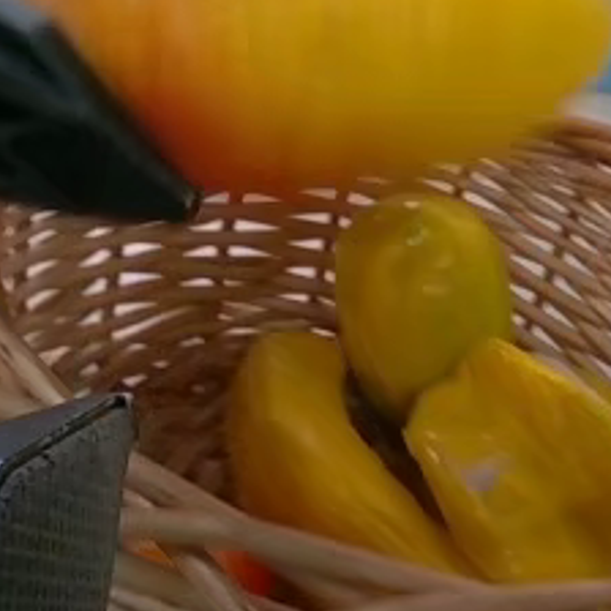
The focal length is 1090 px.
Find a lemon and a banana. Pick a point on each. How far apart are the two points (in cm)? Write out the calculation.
Lemon: at (418, 293), depth: about 27.3 cm
Banana: at (317, 454), depth: about 25.2 cm
Difference across the image: about 4.6 cm
Depth difference = 27.3 - 25.2 = 2.1 cm
Distance = sqrt(difference across the image^2 + depth difference^2) = sqrt(4.6^2 + 2.1^2) = 5.1 cm
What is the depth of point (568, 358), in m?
0.313
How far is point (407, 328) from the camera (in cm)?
27.5
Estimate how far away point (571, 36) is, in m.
0.161
